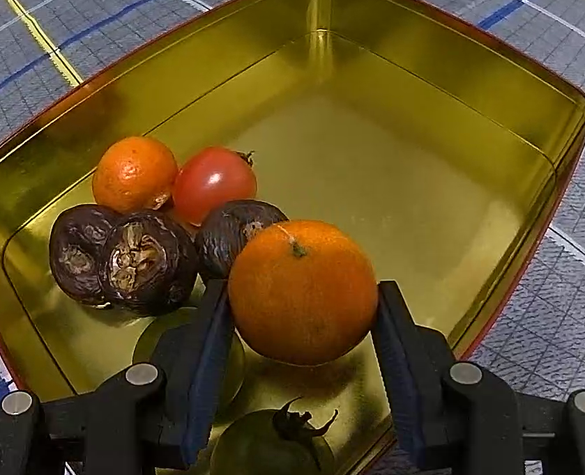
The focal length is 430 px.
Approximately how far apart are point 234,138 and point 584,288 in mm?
182

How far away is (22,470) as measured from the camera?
53mm

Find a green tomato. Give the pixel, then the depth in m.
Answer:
(272, 464), 0.105 m

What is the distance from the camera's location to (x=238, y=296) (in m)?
0.10

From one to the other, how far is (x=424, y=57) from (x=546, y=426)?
0.20 meters

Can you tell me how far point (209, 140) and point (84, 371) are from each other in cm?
12.3

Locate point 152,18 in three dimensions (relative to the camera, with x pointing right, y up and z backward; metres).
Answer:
(-0.104, 0.157, -0.271)

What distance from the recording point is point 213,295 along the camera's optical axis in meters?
0.11

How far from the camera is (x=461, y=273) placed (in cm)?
16.7

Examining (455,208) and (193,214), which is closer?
(193,214)

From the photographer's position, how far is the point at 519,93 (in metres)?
0.18

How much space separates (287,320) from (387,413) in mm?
69

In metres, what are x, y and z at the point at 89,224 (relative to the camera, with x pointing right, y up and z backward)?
(-0.075, 0.003, -0.146)

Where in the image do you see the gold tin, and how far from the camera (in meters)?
[442,44], 0.197 meters

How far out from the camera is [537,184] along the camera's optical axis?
7.40 inches

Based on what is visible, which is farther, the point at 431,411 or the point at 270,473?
the point at 270,473

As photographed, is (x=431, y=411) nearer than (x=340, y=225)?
Yes

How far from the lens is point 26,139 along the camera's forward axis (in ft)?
0.50

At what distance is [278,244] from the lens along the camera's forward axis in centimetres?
10.5
